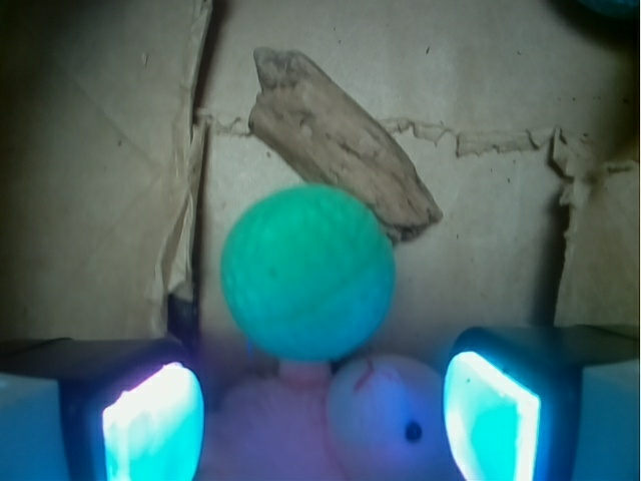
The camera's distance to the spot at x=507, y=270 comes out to 9.2cm.
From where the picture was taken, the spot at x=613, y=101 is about 8.5cm away.
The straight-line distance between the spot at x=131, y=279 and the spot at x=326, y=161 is 6.6cm.
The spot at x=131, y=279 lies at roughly 9.7cm from the camera.
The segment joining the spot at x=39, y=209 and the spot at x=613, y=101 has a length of 17.8cm.
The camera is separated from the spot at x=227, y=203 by 9.6cm.
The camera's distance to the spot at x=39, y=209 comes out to 10.1cm.
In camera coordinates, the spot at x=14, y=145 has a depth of 10.1cm.
